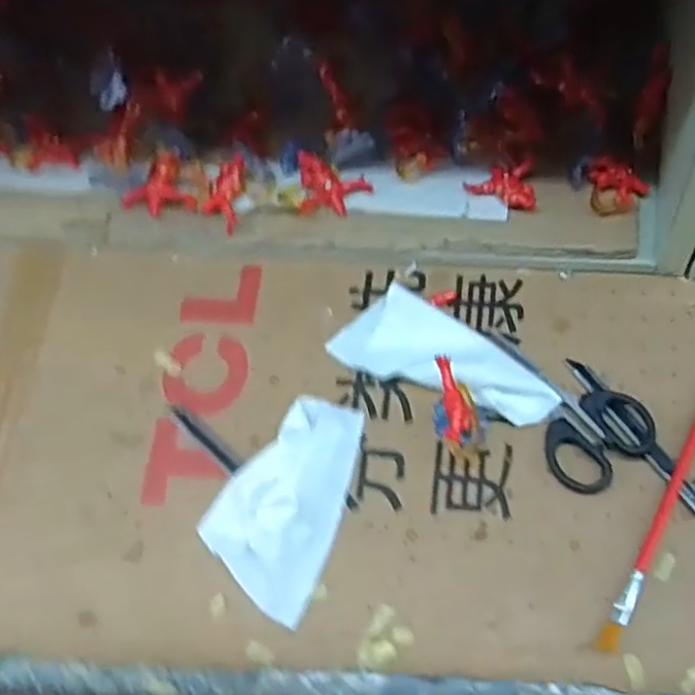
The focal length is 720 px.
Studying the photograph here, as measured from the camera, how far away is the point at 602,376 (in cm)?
45.2

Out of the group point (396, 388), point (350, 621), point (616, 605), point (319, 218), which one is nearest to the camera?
point (616, 605)

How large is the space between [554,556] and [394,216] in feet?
0.829

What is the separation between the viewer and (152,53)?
57.9 centimetres

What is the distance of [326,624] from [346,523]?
0.062m

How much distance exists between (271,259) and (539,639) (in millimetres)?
310

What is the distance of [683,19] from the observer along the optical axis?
0.495 m

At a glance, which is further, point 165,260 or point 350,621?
point 165,260

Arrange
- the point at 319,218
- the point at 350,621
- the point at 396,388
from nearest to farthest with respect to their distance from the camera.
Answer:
the point at 350,621, the point at 396,388, the point at 319,218

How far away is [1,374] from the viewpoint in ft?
1.742

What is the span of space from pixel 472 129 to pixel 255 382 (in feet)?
0.730

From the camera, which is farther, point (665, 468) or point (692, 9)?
point (692, 9)

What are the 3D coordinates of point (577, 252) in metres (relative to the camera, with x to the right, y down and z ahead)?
(0.152, -0.059, 0.476)

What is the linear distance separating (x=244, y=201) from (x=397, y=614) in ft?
0.970

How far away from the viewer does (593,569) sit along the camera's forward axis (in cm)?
39.0

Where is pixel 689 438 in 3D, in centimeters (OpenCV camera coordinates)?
(21.2, 5.4, 41.7)

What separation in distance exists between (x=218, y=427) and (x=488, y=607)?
0.676ft

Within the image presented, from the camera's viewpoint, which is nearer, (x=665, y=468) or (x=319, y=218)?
(x=665, y=468)

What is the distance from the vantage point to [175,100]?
1.800ft

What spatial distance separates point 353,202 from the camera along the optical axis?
1.731 feet

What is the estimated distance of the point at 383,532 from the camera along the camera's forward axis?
1.395ft

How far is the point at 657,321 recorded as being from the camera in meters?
0.467

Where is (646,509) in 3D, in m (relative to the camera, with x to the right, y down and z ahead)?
(0.179, 0.095, 0.400)
